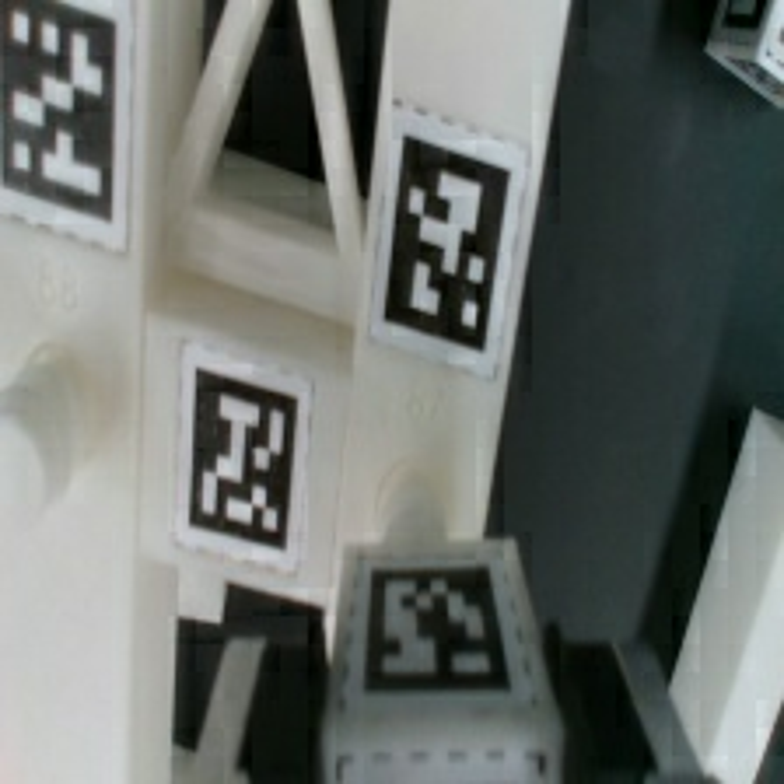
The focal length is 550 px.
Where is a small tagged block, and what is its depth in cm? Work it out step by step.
Pixel: (243, 425)
Edge pixels: (178, 454), (304, 459)
Span in the image = √((304 − 178)² + (459 − 454)²) = 126 px
Physical span ≈ 2.7 cm
Depth = focal length × physical span / span in the image = 550 × 2.7 / 126 = 11.8 cm
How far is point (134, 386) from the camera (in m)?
0.114
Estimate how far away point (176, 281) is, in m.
0.116
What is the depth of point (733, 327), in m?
0.212
